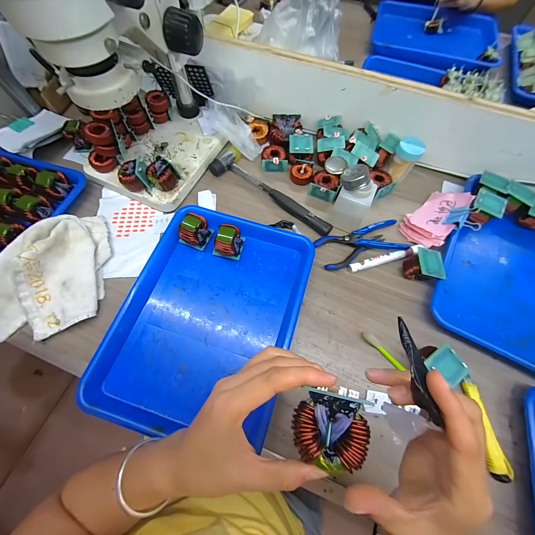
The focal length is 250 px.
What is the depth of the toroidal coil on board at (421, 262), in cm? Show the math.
Endpoints: (402, 267), (444, 267)
Physical size ≈ 6.8 cm
Size in the image = 444 - 402 = 42 px
Depth = focal length × physical size / size in the image = 250 × 6.8 / 42 = 40.5 cm
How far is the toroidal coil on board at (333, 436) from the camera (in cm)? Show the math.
Endpoints: (333, 392), (333, 474)
Physical size ≈ 5.3 cm
Size in the image = 474 - 392 = 82 px
Depth = focal length × physical size / size in the image = 250 × 5.3 / 82 = 16.2 cm
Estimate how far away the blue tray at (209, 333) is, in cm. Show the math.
Endpoints: (261, 223), (142, 434)
Physical size ≈ 36.8 cm
Size in the image = √((261 - 142)² + (434 - 223)²) = 242 px
Depth = focal length × physical size / size in the image = 250 × 36.8 / 242 = 38.0 cm
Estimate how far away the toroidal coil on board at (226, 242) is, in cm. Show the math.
Endpoints: (233, 225), (225, 258)
Physical size ≈ 5.5 cm
Size in the image = √((233 - 225)² + (258 - 225)²) = 34 px
Depth = focal length × physical size / size in the image = 250 × 5.5 / 34 = 40.4 cm
